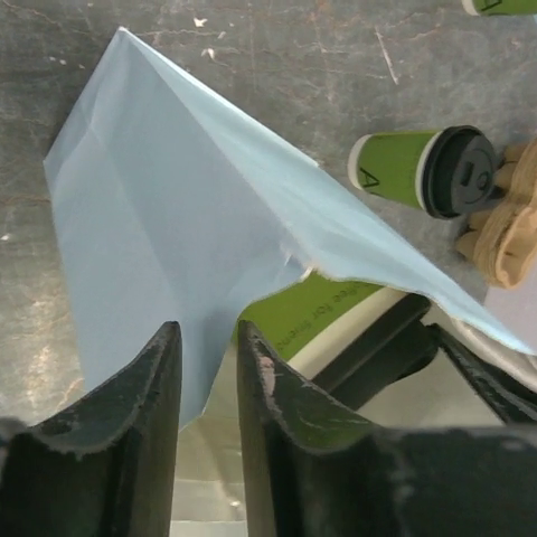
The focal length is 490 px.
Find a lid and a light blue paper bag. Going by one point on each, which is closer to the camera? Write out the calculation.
Lid: at (461, 161), depth ≈ 42.3 cm
Light blue paper bag: at (204, 215), depth ≈ 18.3 cm
Comparison: 18.3 < 42.3
Closer to the camera: light blue paper bag
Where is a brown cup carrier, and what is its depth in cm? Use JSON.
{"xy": [536, 176], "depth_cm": 61.7}
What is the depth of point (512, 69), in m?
0.64
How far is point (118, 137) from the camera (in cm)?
26.2
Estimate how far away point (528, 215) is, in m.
0.63
